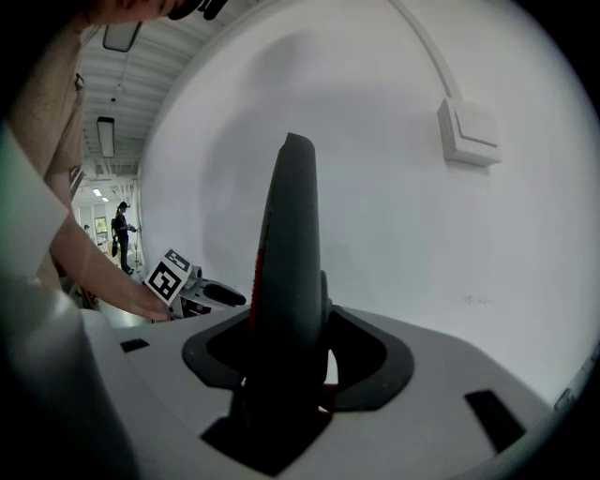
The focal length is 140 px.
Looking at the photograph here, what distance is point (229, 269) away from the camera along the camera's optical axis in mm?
424

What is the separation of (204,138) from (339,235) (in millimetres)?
572

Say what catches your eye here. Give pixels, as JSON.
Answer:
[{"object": "dark floor nozzle", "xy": [290, 272]}]

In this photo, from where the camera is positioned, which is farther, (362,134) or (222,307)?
(222,307)

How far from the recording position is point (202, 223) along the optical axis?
459 millimetres

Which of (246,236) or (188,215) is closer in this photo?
(246,236)

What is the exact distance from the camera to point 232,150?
1.089 ft

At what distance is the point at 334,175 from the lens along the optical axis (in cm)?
23.2

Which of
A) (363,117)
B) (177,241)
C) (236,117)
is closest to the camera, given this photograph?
(363,117)

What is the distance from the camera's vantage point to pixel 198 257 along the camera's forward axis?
0.528m

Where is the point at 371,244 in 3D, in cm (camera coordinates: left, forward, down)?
(-12.1, 22.2, 0.8)

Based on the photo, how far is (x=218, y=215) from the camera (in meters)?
0.401

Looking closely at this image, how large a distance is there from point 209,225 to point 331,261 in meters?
0.420

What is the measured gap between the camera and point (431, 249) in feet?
0.576

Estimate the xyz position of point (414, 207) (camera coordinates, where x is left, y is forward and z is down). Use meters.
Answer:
(-0.178, 0.180, -0.049)

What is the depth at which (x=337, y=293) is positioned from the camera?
267mm

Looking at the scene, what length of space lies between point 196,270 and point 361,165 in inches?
14.60

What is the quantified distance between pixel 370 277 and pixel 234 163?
0.418m
